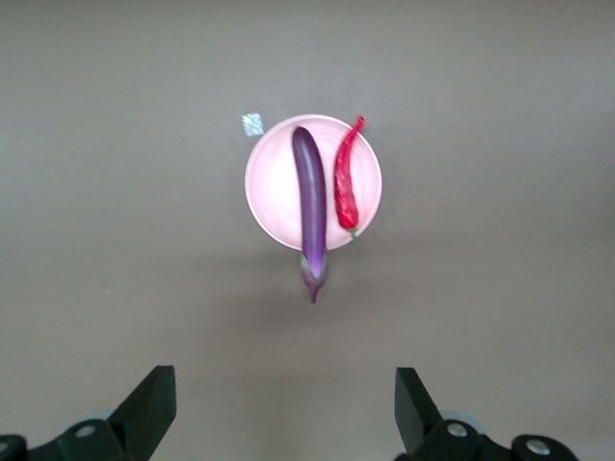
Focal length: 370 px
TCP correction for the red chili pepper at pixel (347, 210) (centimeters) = right by 6.3 / up by 6.3
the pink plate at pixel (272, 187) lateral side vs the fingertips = left
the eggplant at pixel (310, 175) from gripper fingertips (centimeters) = 38.2
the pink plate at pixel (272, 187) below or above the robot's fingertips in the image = above
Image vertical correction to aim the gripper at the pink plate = up
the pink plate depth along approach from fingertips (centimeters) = 40.6
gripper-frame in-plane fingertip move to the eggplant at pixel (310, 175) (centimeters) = right by 1.0 / up by 11.3
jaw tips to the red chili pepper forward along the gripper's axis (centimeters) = 38.4
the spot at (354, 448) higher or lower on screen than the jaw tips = lower
